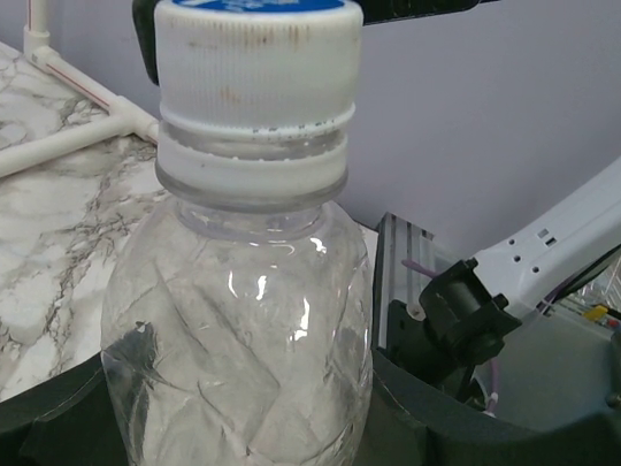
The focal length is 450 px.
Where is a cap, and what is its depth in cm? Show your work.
Pixel: (258, 74)
Edge pixels: (161, 99), (353, 99)
Span in the image = 353 - 161 = 192 px
True span: about 2.6 cm
Distance = focal length * true span / span in the image = 450 * 2.6 / 192 = 6.1 cm
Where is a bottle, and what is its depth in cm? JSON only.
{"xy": [238, 302], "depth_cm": 7.1}
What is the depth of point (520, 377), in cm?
60.3
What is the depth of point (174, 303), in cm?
7.4
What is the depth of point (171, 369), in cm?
7.5
